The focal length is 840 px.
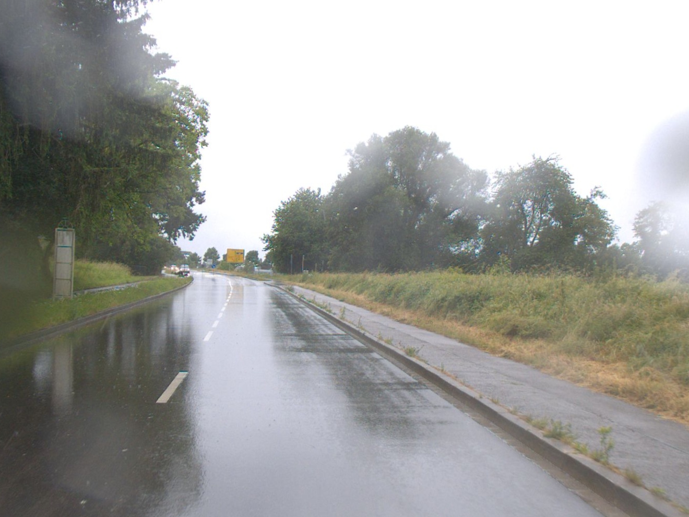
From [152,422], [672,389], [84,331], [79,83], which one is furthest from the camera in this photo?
[79,83]

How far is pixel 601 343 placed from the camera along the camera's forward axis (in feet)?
47.7

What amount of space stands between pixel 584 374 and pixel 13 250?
23.3m

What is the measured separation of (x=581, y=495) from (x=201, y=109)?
129ft

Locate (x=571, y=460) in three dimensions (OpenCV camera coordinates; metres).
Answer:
(1.84, 1.55, 6.89)

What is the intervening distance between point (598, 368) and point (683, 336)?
1.29 meters

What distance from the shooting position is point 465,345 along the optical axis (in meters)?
18.1

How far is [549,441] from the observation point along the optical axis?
7.47 metres

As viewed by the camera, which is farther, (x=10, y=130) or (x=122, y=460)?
(x=10, y=130)

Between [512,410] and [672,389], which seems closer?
[512,410]

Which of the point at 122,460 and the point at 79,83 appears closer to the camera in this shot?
the point at 122,460

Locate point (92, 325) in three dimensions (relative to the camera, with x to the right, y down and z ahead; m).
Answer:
(-7.68, 1.95, 25.28)

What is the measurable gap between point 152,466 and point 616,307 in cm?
1082

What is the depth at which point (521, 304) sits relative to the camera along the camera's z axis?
20427mm

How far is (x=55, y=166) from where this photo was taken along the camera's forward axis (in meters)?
26.9

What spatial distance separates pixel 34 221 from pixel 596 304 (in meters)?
19.1

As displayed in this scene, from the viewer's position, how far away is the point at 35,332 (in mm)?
18070

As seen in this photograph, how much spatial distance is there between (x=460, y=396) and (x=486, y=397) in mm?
679

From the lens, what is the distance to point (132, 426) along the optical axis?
812 cm

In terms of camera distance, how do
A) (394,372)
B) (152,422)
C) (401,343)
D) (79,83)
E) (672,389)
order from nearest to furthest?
(152,422) < (672,389) < (394,372) < (401,343) < (79,83)

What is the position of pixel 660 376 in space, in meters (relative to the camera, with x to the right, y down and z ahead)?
(4.13, 1.48, 11.23)

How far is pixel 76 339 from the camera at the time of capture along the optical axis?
2240 centimetres

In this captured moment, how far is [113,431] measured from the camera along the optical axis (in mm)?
7893
